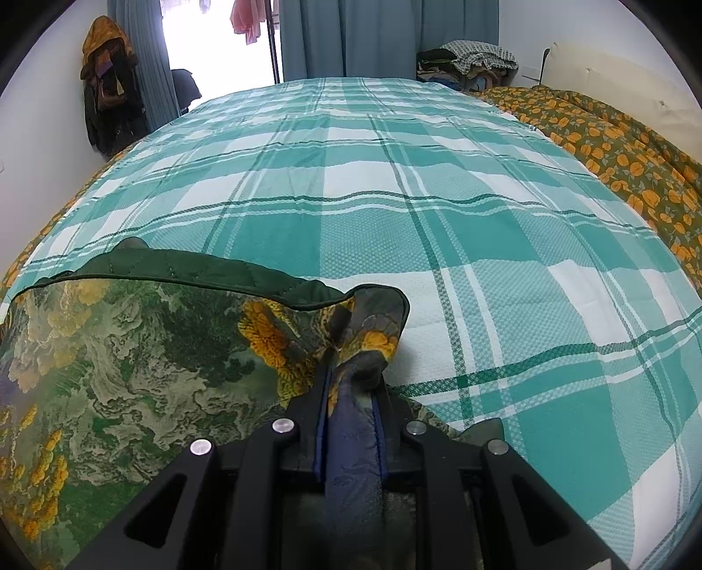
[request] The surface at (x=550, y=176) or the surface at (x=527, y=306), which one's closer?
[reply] the surface at (x=527, y=306)
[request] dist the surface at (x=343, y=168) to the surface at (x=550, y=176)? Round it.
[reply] 13 inches
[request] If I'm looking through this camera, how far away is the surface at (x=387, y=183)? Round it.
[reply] 10 inches
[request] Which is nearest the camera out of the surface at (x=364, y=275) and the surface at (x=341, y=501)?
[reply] the surface at (x=341, y=501)
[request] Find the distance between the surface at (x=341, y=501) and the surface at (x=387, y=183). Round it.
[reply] 10 inches
